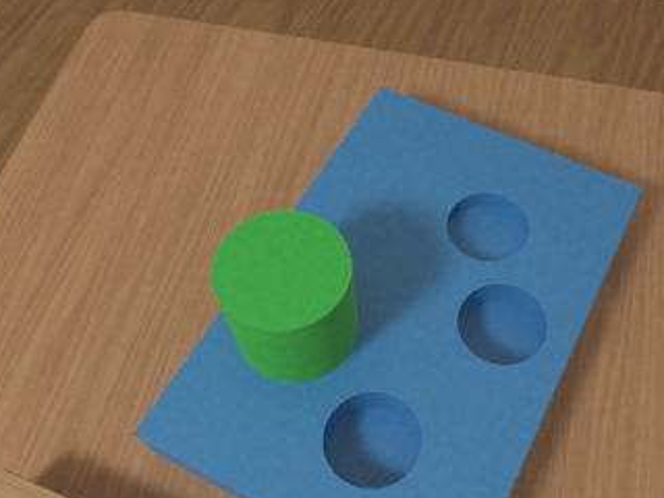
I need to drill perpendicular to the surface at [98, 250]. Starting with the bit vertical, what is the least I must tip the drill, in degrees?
0°
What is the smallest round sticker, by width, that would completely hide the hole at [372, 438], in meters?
0.03 meters
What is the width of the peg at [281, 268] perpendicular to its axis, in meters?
0.04 meters
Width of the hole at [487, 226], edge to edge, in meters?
0.03 meters
